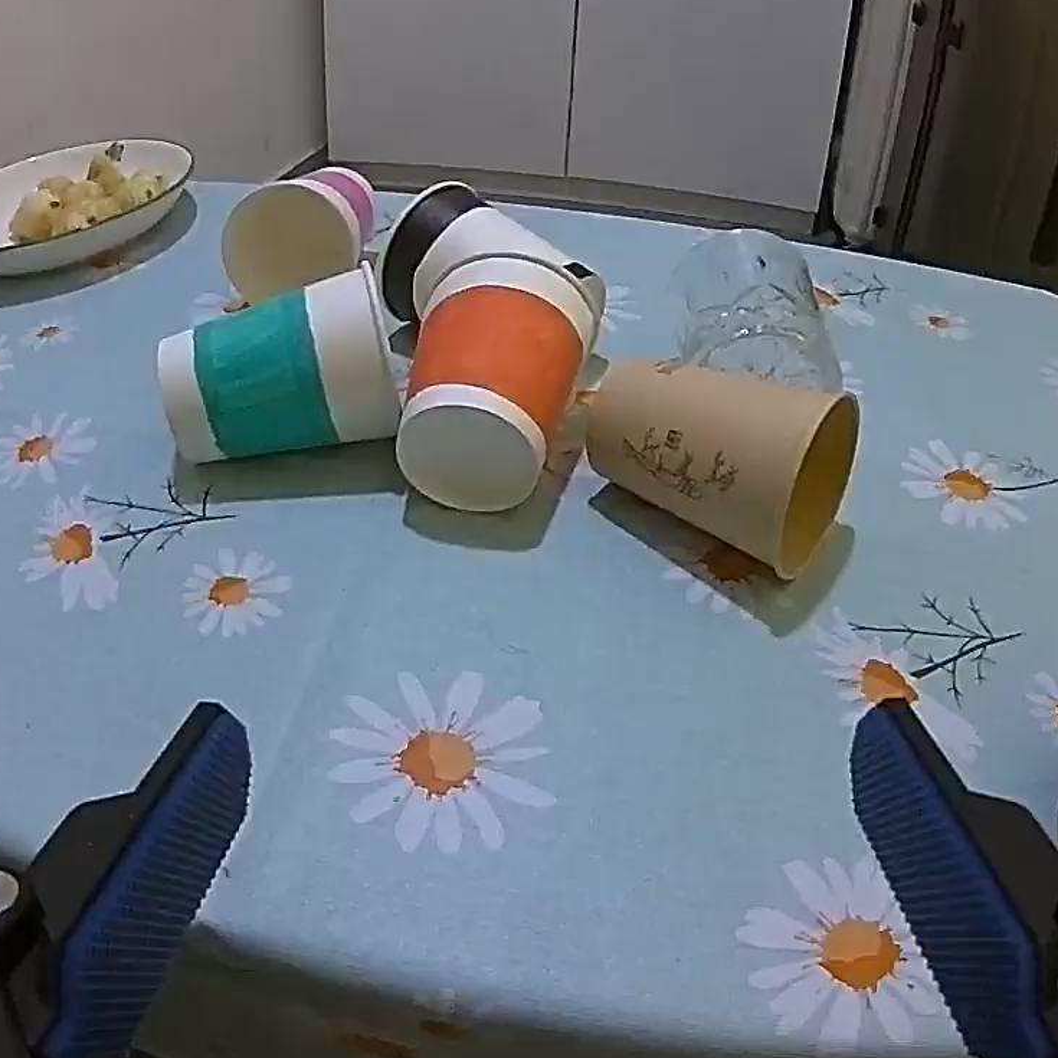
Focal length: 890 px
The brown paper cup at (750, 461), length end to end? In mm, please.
Roughly 103 mm at its longest.
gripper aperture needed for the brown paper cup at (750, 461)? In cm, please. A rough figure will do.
I'd say 6 cm.
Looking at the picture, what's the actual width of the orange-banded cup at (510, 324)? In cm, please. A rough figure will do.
6 cm
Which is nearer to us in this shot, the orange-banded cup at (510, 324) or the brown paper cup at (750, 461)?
The closer one is the brown paper cup.
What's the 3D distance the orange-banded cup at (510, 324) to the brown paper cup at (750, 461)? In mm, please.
Estimated: 108 mm.
